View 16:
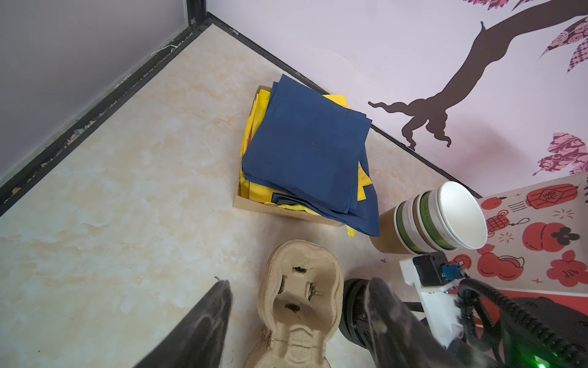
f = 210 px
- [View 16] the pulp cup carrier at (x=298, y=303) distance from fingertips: 0.23 m
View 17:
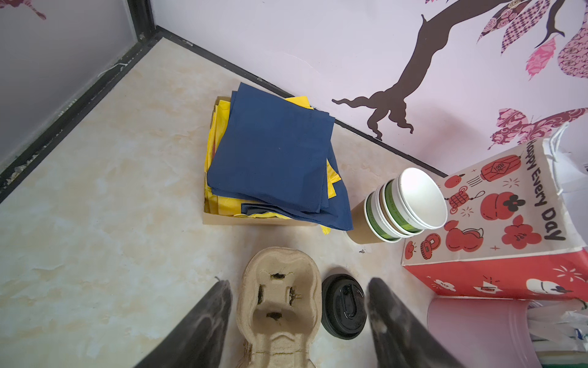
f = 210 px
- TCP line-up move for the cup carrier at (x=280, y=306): left: 0.02 m / down: 0.20 m
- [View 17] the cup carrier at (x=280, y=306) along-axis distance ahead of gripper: 0.12 m
